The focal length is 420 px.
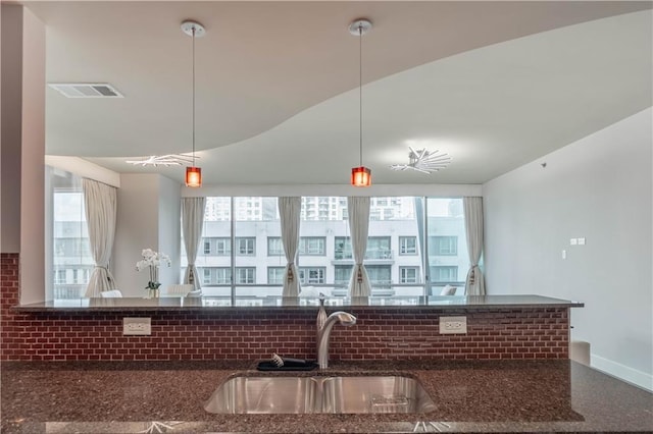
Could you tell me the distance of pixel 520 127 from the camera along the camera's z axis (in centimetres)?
438

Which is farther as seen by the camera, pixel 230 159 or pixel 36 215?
pixel 230 159

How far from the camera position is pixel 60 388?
143 centimetres

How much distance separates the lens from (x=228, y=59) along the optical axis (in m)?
2.26

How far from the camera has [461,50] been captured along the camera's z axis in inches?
85.5

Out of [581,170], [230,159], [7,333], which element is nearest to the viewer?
[7,333]

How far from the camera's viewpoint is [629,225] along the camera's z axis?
4086 mm

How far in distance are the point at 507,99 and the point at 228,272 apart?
6.07 m

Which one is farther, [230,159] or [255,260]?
[255,260]

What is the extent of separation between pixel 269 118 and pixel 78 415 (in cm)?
242

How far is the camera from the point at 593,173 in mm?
4660

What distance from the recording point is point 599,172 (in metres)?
4.55

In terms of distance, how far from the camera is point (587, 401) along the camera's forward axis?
4.21ft

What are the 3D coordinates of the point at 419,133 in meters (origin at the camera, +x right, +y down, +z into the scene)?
(1.00, -0.89, 4.48)

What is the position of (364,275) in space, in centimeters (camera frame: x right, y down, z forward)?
(73, 112, 793)

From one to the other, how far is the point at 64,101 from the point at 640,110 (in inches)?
190

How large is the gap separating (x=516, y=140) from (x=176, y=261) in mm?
5975

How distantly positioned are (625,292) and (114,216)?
6.85 m

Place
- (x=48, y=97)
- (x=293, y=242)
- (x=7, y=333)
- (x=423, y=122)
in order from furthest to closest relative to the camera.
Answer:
(x=293, y=242)
(x=423, y=122)
(x=48, y=97)
(x=7, y=333)

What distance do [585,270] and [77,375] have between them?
507 cm

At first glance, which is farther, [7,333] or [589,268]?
[589,268]

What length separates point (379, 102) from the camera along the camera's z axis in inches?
138

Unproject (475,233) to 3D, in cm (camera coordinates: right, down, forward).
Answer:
(285, 32, 795)
